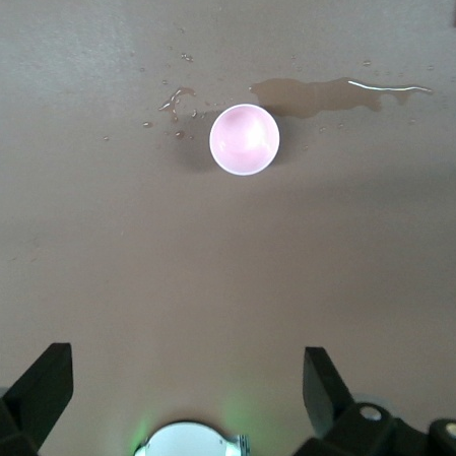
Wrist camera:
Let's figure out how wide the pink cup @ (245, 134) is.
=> 8.2cm
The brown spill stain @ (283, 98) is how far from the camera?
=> 49.6cm
